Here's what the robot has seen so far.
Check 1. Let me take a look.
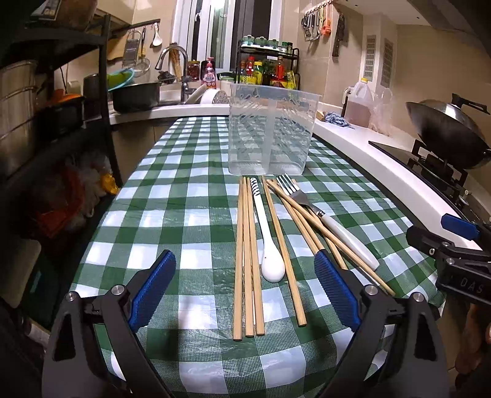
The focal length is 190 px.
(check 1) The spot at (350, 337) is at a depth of 108 millimeters.
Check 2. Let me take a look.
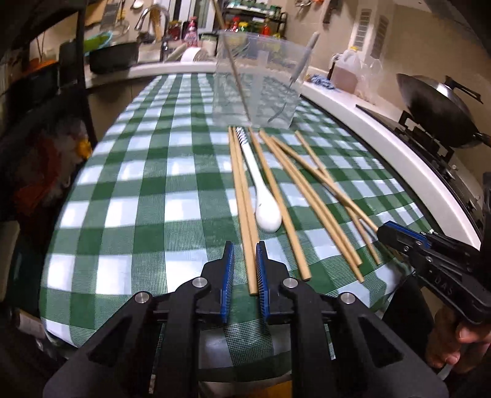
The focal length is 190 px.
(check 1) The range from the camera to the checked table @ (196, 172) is 321 millimeters.
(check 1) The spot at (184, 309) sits 130 millimeters from the camera.
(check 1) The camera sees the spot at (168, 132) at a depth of 528 millimeters.
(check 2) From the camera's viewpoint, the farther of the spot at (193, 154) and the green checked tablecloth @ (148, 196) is the spot at (193, 154).
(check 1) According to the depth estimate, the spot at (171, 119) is 695 millimeters from the camera.
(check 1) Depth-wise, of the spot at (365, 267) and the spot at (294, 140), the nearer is the spot at (365, 267).
